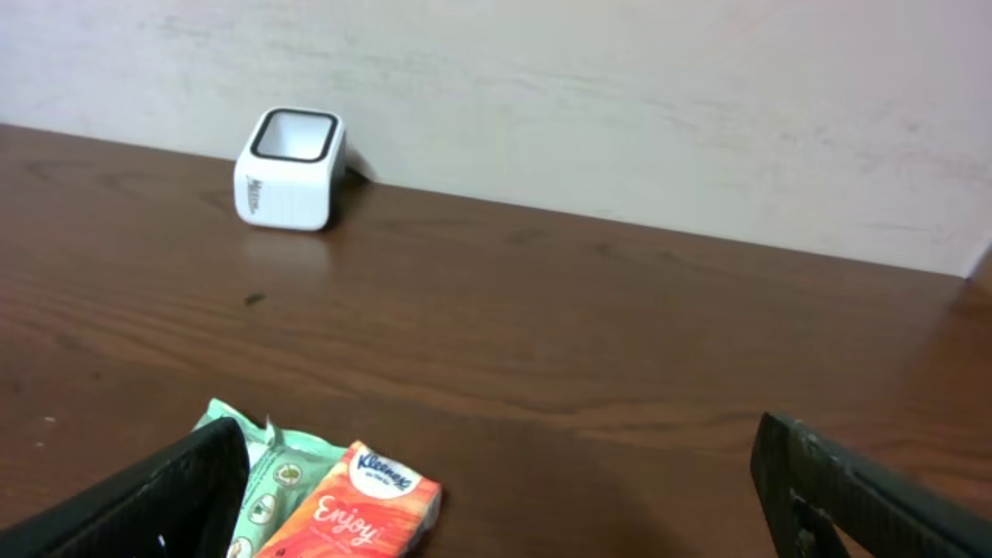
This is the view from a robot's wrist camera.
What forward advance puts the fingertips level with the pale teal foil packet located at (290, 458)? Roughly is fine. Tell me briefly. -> Roughly 4 inches.
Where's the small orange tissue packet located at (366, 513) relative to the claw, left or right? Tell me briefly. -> Pretty sure it's left.
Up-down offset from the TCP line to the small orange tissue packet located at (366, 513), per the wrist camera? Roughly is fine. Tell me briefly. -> Just 4 inches down.
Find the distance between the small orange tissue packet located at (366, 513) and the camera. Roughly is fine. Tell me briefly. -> Around 8 inches.
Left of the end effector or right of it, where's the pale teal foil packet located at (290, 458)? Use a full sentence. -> For the pale teal foil packet located at (290, 458), it's left.
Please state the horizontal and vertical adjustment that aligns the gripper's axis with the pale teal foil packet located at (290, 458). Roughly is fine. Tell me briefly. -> Move 4 inches left and 4 inches down.
